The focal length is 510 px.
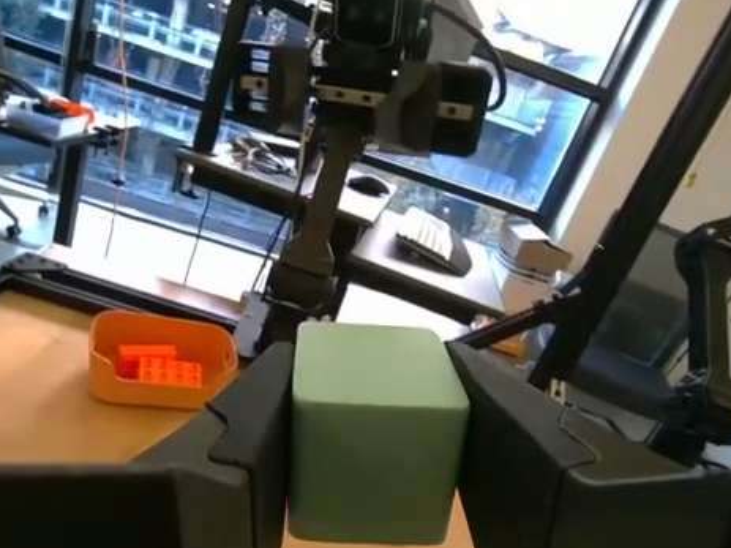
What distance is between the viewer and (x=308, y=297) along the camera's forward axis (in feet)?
2.12

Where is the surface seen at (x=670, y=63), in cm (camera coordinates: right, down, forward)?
(172.0, -119.3, 304.9)

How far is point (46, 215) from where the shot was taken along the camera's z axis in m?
2.83

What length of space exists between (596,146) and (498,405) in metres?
3.68

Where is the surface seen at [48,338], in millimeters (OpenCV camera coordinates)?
(-369, 75, 559)

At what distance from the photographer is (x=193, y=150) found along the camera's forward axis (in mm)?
1100

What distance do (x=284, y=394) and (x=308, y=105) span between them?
34.2 cm

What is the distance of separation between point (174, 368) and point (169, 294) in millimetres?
230

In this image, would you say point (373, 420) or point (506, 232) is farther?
point (506, 232)

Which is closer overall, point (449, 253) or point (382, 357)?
point (382, 357)

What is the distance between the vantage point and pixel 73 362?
1.770ft

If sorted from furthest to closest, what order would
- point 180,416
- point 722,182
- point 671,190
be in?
point 722,182
point 671,190
point 180,416

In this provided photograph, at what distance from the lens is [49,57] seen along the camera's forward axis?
9.897 feet

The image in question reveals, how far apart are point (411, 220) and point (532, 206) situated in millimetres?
2472

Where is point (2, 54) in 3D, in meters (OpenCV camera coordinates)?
(-1.897, -1.149, 2.493)

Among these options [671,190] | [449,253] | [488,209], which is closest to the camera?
[671,190]

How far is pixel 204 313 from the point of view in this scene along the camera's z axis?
0.72 m

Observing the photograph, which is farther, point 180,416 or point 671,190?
point 671,190

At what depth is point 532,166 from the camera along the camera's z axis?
3.56 meters

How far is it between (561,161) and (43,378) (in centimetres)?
356.8

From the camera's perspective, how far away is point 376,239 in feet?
4.02

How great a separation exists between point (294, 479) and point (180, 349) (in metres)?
0.54

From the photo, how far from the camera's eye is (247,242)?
127.33 inches
